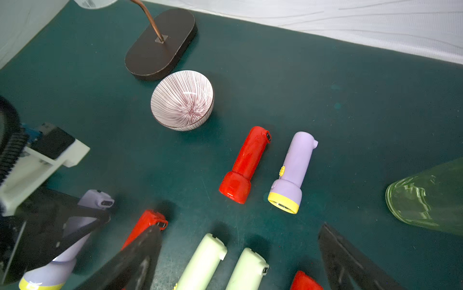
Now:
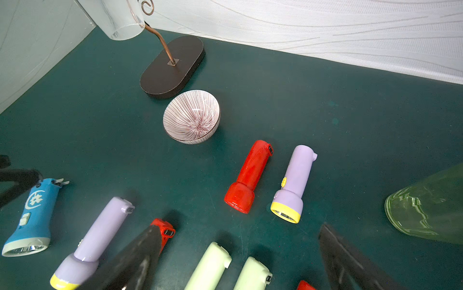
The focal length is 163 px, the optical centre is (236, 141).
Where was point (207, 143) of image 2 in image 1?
[200, 129]
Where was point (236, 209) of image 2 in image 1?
[232, 199]
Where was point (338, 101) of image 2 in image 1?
[341, 84]
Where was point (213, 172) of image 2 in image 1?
[207, 161]
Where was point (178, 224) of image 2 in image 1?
[171, 215]
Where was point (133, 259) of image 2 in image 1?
on the gripper
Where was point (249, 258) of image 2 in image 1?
[246, 249]
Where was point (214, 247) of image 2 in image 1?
[209, 239]
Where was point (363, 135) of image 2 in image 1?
[366, 120]
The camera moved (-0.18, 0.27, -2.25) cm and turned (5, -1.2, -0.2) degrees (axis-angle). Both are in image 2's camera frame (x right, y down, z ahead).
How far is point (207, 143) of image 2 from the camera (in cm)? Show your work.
In image 1: (200, 129)
Lens distortion: small
With the camera's turn undone = (200, 129) rotated by (-5, 1.2, 0.2) degrees = (204, 143)
Shift in x = 204 - 207 = -3 px, too small to triangulate
Depth by eye ≈ 35.5 cm
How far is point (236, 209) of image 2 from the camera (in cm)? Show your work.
In image 1: (232, 199)
Lens distortion: small, but non-square pixels can throw off triangulation
Depth by eye ≈ 28.0 cm
